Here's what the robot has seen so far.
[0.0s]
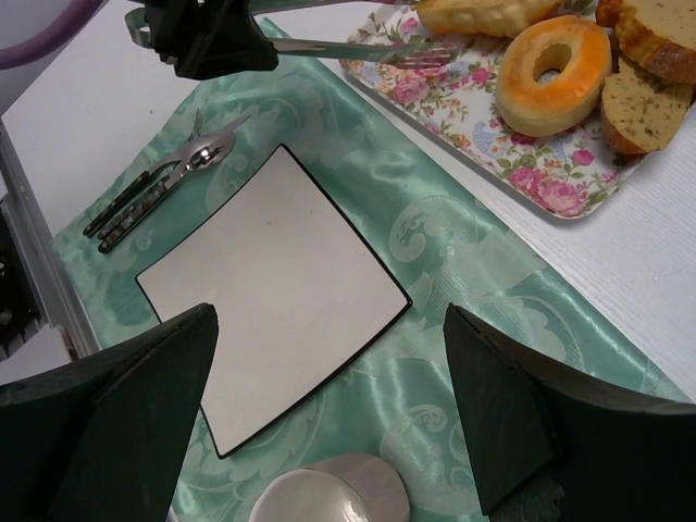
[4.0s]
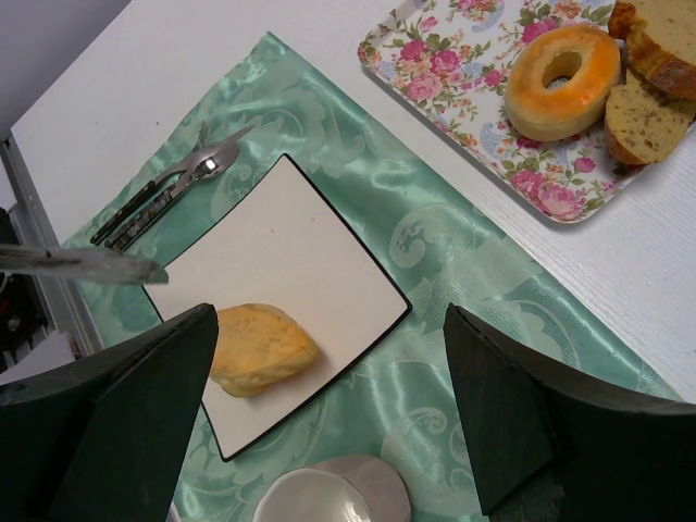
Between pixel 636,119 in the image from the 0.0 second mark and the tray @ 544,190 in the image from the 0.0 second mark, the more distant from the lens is the tray @ 544,190 in the image from the 0.0 second mark.
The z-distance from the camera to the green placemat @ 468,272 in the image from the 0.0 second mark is 13.6 inches.
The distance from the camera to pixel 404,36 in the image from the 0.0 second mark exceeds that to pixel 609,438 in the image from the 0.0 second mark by 14.6 inches.
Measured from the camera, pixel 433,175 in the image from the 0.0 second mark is 14.9 inches away.
